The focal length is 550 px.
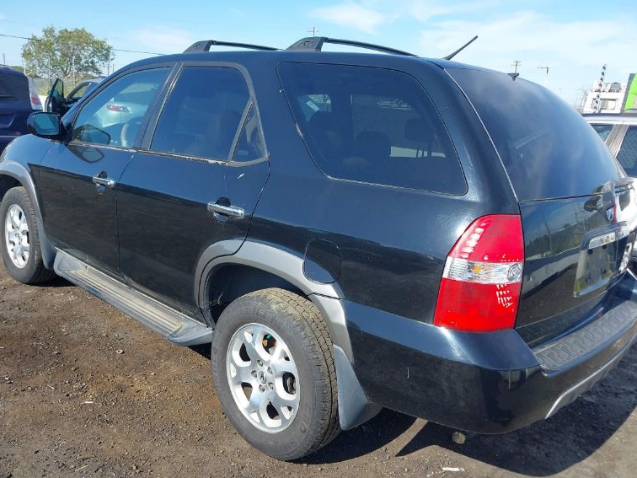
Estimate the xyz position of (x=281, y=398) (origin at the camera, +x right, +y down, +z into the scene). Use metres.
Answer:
(-0.17, 0.72, 2.48)

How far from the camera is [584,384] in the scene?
226 centimetres

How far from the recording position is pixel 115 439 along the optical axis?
8.66ft

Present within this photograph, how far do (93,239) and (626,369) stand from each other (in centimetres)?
366

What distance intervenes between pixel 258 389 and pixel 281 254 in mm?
702

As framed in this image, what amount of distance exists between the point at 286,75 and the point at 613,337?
1.91 m

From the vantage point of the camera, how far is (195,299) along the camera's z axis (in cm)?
287

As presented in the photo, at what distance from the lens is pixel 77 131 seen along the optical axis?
3.82 meters

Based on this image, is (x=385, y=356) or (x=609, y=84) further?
(x=609, y=84)

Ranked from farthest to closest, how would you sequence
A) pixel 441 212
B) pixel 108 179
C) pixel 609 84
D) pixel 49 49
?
pixel 49 49
pixel 609 84
pixel 108 179
pixel 441 212

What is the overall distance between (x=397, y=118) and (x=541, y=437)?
1856mm

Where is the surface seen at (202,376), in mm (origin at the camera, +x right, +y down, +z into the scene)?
(-685, 811, 3257)

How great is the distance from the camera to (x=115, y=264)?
3.42m

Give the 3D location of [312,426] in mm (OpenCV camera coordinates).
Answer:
(-27, 793, 2328)

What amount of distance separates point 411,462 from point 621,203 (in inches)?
63.0

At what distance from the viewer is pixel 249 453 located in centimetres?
261

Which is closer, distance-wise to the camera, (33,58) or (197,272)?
(197,272)

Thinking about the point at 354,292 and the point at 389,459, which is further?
the point at 389,459

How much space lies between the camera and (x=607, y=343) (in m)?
2.37

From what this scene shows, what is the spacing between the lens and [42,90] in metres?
27.4

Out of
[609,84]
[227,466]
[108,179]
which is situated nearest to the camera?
[227,466]

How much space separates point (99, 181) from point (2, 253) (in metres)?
1.79

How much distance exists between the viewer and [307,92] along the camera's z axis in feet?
8.33
